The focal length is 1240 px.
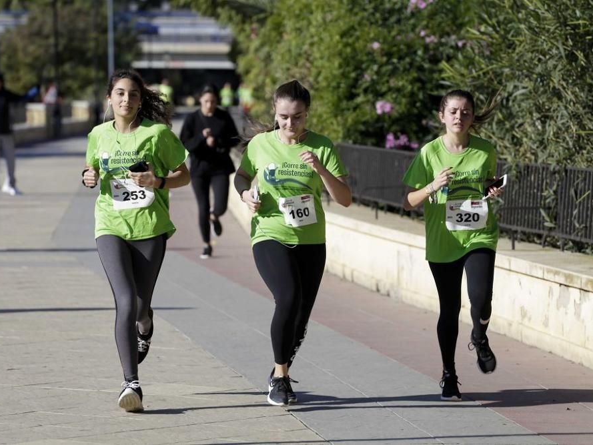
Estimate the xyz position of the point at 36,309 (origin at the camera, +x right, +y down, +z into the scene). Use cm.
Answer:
(-202, 67, 968)

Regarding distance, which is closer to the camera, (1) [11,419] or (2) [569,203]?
(1) [11,419]

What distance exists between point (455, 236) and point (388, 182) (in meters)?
5.72

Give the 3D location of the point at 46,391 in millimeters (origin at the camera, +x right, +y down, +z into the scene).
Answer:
(-1366, 922, 6794)

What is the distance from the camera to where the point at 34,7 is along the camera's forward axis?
77282 millimetres

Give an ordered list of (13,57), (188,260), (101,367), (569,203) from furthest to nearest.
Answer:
(13,57)
(188,260)
(569,203)
(101,367)

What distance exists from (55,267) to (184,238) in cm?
304

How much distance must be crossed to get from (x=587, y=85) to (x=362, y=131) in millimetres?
5244

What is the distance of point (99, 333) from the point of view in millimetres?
8669

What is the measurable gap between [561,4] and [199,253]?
5.11 metres

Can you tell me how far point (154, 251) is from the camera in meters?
6.51

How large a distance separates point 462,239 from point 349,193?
0.69 metres

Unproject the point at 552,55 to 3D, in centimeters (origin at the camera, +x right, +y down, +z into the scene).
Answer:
(212, -139, 1030)

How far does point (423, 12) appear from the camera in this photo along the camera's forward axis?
14847 mm

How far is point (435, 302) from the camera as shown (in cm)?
982

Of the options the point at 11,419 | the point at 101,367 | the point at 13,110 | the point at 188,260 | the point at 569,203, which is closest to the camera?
the point at 11,419

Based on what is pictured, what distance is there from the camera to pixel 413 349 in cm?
831

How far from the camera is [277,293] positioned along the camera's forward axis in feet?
21.2

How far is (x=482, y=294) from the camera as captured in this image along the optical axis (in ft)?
21.9

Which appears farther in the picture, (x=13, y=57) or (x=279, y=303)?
(x=13, y=57)

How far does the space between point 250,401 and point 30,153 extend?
29.6 m

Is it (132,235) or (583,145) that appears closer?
(132,235)

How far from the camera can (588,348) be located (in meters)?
7.68
